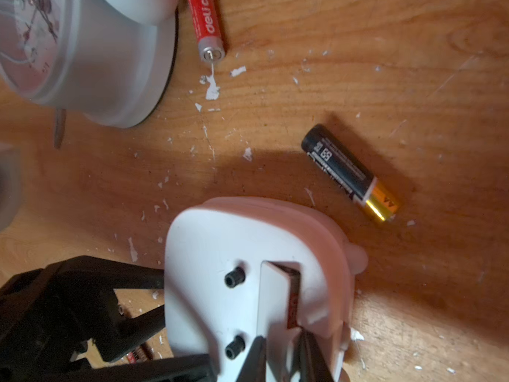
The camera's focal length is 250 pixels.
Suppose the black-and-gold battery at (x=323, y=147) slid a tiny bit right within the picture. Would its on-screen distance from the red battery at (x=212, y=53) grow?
Yes.
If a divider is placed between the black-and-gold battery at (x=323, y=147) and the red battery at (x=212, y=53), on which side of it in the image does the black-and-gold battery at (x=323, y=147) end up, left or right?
Right.
